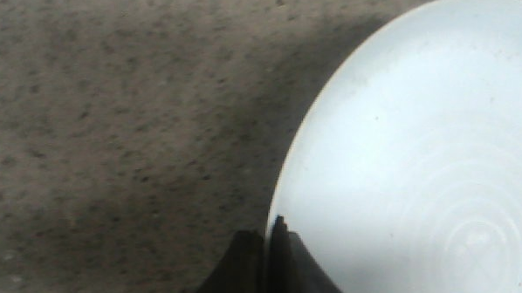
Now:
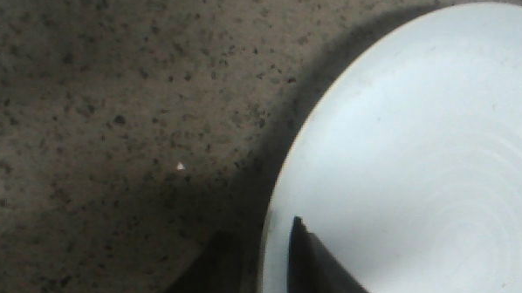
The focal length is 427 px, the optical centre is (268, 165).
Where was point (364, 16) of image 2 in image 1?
out of view
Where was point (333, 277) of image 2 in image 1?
on the gripper
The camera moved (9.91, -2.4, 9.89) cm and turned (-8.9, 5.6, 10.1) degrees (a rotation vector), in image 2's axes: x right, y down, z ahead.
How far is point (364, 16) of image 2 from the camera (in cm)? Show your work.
Match in image 1: out of view, so can't triangulate
Depth by eye ≈ 15.2 cm
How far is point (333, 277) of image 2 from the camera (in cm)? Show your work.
Match in image 1: it moves with the camera, so can't triangulate
Depth by eye ≈ 9.5 cm
